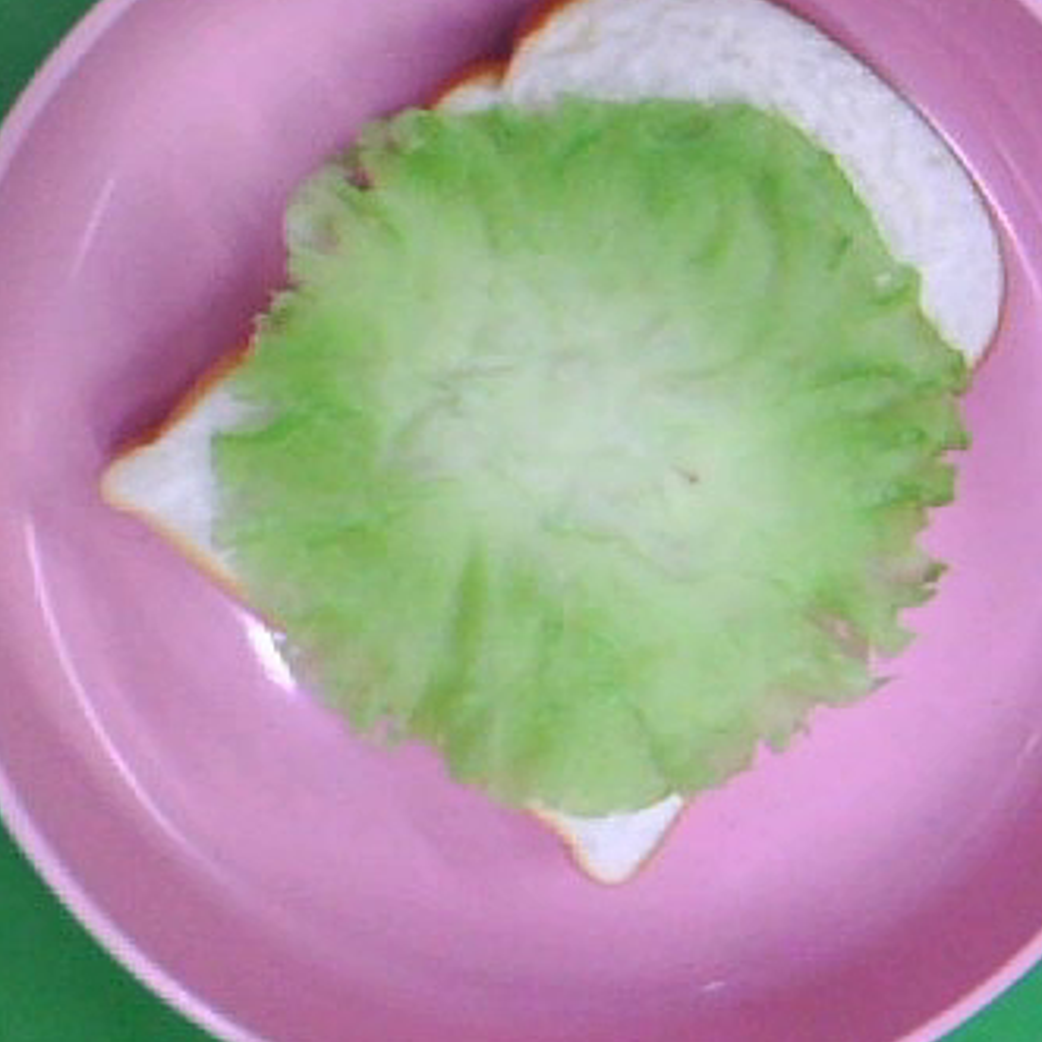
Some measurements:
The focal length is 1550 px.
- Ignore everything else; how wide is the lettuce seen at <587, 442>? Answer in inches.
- 4.4 inches.
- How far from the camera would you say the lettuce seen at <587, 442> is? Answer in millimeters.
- 245 millimeters.
